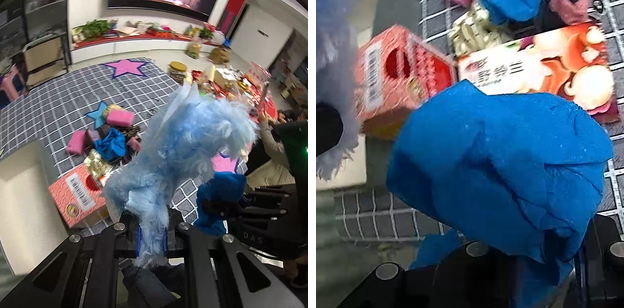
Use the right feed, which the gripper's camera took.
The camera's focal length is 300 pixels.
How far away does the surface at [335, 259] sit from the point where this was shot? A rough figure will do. 1.01 m or so.
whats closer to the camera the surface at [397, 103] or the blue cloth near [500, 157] The blue cloth near [500, 157] is the nearer one.
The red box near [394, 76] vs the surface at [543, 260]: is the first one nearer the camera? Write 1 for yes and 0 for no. 0
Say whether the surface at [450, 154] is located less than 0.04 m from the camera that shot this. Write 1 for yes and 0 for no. 0
